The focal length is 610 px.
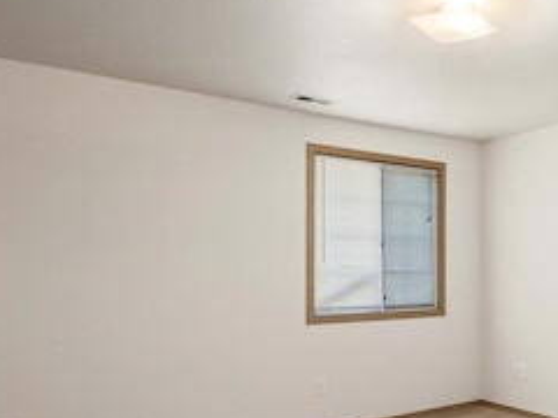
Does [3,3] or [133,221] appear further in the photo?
[133,221]

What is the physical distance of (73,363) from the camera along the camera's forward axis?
3997 mm

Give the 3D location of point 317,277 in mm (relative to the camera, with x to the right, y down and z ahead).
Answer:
(344, 557, 4866)

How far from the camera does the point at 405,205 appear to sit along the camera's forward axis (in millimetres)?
5352

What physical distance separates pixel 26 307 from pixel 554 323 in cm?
379

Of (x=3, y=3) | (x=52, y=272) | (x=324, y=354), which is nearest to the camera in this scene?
(x=3, y=3)

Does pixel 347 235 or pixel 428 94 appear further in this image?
pixel 347 235

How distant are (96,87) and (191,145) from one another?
655 mm

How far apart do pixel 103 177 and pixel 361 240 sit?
2040 millimetres

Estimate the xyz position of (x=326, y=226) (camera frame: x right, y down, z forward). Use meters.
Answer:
(0.43, 0.15, 4.98)

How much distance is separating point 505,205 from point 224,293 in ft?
8.72

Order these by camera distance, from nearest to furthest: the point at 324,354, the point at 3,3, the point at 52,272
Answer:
the point at 3,3 < the point at 52,272 < the point at 324,354

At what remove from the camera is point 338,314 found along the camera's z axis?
488cm

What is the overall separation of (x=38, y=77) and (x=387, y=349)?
3.12 metres

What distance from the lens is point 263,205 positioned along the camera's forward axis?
463cm

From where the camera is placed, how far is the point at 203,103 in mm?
4506

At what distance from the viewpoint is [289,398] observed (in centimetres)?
456

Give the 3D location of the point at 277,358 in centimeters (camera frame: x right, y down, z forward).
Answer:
(3, 112, 456)

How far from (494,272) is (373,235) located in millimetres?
1260

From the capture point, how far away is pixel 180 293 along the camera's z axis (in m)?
4.30

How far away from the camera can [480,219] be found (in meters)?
5.60

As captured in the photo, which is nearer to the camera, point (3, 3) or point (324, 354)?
point (3, 3)

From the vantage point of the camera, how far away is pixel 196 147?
175 inches
